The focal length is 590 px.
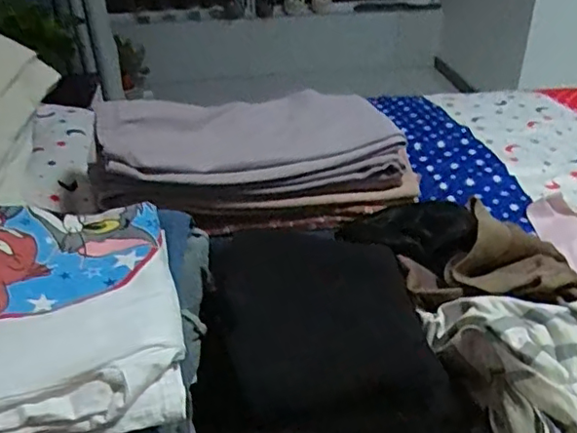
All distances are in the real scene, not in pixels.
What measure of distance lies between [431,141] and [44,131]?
77.3 centimetres

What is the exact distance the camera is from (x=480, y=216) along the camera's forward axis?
2.503 feet

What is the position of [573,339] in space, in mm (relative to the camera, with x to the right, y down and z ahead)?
(287, 124, 596)

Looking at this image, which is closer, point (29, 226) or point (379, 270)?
point (29, 226)

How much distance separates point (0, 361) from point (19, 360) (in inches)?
0.63

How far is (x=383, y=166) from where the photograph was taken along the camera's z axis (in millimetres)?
889

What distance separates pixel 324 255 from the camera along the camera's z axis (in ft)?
2.359

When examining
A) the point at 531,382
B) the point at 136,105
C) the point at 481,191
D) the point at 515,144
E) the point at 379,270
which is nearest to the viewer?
the point at 531,382

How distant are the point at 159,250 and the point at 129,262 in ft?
0.117

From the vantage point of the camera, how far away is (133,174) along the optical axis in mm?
830

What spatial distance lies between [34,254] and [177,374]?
0.208 meters

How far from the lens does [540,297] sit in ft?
2.251

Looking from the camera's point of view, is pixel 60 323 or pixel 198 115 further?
pixel 198 115

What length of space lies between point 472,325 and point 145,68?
8.177 ft

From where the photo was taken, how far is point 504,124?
1318 mm

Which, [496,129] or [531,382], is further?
[496,129]

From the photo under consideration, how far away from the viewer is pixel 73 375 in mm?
516

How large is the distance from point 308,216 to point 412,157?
0.349 meters

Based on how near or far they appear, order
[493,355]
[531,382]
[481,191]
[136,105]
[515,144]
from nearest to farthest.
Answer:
[531,382]
[493,355]
[136,105]
[481,191]
[515,144]

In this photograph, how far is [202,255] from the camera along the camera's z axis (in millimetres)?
804

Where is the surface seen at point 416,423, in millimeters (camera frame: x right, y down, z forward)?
(130, 210, 602)

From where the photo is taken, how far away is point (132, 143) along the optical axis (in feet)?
2.893

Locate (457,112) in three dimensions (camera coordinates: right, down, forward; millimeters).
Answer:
(390, -240, 1367)
